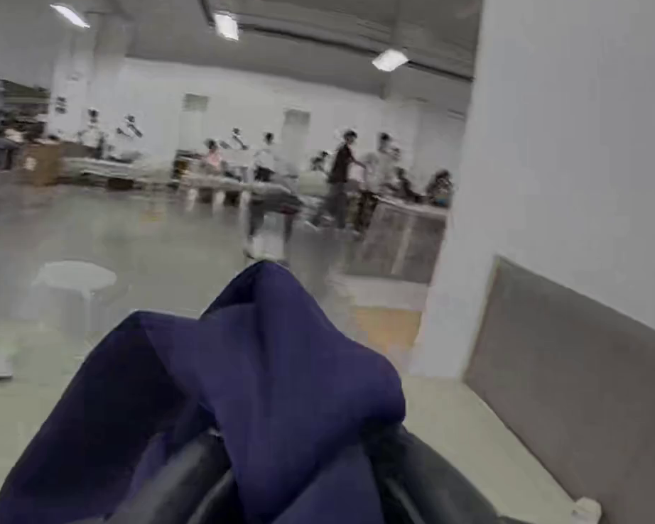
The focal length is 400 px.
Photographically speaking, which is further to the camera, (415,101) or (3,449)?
(415,101)

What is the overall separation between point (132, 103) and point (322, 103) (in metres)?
3.93

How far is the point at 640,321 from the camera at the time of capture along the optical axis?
24.22 inches

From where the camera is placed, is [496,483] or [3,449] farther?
[496,483]

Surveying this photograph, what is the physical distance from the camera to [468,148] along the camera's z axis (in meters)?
1.45

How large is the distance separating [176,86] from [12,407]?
8.12 metres

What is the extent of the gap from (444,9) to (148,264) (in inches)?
333.32

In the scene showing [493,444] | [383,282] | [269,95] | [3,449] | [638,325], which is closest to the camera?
[3,449]

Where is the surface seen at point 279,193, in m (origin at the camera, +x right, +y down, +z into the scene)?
(-0.381, -0.545, 3.170)

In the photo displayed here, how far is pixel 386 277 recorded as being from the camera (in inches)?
169.80

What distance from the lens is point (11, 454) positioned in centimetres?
49.9

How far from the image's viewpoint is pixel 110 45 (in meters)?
6.89

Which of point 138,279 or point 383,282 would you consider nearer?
point 138,279

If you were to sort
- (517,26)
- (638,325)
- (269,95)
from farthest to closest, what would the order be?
(269,95) > (517,26) > (638,325)

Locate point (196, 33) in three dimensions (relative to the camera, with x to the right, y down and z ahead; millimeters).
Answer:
(-2722, -4781, 7261)

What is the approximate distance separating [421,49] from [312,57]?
269.3 centimetres

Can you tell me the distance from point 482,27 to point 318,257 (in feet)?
11.41

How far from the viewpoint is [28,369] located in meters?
0.74

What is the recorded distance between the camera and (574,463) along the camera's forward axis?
2.209 ft

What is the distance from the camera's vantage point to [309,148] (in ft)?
26.13

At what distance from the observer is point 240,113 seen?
25.072ft

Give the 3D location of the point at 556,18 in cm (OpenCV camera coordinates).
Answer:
(70.2, -72.2, 94.8)

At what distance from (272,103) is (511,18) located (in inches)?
283.44
